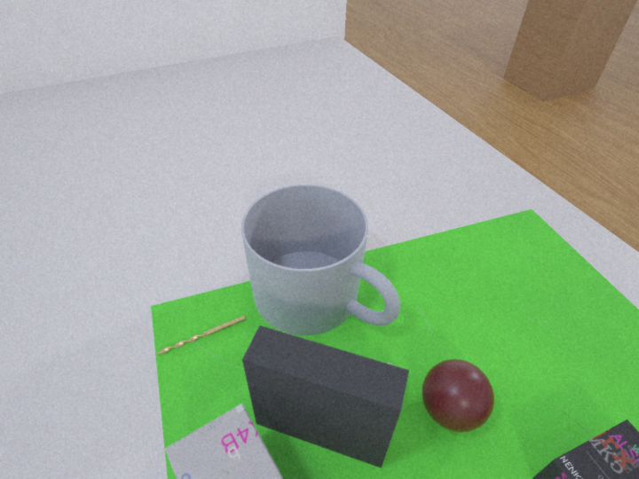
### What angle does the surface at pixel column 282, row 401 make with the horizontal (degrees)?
90

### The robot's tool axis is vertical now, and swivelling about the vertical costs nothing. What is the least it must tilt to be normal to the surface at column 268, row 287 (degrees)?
89

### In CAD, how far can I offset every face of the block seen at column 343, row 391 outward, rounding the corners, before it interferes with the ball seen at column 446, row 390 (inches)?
0.9

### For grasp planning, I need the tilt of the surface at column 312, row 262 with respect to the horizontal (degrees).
0

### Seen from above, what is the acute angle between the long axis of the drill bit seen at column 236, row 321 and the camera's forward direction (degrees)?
61

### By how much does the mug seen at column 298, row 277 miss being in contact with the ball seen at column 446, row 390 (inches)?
1.5

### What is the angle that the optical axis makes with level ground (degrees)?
45

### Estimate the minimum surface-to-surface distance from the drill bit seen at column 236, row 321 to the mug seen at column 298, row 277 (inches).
0.4

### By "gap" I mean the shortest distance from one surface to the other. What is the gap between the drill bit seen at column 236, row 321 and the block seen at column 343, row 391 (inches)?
2.4

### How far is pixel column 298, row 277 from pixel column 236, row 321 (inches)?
3.2

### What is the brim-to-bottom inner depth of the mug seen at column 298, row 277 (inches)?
2.8

